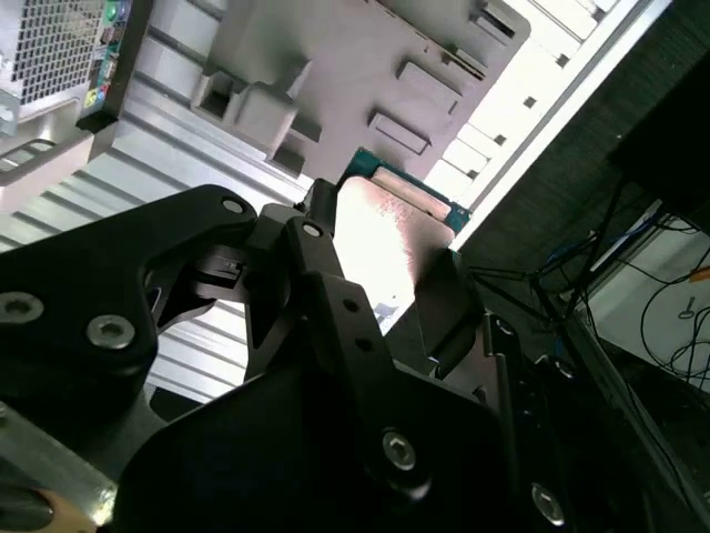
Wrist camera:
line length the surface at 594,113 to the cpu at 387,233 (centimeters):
128.4
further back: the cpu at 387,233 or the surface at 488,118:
surface at 488,118
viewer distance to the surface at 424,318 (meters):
0.151
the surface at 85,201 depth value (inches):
17.4
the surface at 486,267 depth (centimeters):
146.4
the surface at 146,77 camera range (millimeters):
378
